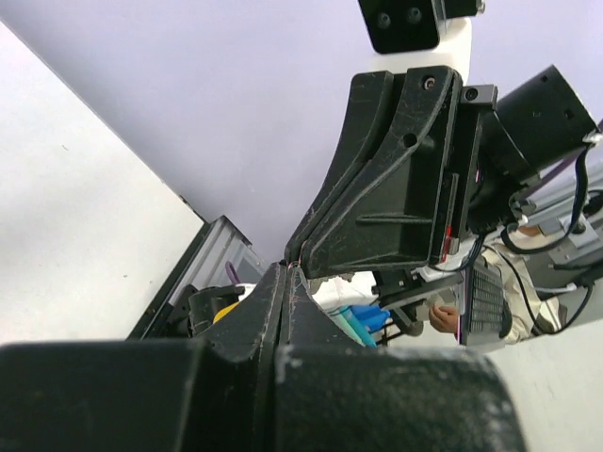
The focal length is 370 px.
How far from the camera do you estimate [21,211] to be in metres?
0.474

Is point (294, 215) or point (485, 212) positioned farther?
point (294, 215)

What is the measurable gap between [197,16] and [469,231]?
536 millimetres

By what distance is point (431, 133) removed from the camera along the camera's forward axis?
0.184m

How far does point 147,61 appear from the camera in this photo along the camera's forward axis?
63.5cm

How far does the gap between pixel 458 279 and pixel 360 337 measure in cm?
59.0

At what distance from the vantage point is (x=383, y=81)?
0.191 meters

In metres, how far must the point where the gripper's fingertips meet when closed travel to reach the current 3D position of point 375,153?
0.071

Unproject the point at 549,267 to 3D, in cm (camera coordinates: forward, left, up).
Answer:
(57.2, -39.0, -5.9)

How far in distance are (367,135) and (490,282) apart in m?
0.684

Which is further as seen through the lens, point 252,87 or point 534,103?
point 252,87

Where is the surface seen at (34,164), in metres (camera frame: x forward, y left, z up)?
(0.518, 0.375, 0.093)

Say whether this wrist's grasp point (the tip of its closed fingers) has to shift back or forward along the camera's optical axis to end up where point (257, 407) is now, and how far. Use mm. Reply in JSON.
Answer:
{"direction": "back", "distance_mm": 92}

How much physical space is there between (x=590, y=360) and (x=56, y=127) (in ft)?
8.567

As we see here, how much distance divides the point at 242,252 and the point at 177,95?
33.7cm

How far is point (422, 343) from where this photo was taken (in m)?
2.710

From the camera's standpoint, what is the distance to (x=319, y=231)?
0.506 feet

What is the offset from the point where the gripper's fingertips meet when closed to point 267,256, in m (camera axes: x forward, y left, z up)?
(0.707, 0.070, -0.044)

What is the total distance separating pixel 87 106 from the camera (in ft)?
2.107

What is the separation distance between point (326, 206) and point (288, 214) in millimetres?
615

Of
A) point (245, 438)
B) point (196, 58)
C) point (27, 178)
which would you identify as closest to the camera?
point (245, 438)

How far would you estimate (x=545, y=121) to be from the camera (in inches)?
9.14

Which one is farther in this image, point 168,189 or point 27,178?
point 168,189

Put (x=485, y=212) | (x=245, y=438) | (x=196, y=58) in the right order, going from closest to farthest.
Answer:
(x=245, y=438) < (x=485, y=212) < (x=196, y=58)

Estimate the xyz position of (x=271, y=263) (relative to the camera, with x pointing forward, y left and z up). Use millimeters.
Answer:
(866, 64, -77)

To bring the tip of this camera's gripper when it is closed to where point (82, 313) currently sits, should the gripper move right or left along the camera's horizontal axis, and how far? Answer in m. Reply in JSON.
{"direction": "left", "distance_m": 0.278}

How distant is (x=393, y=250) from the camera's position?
188 mm
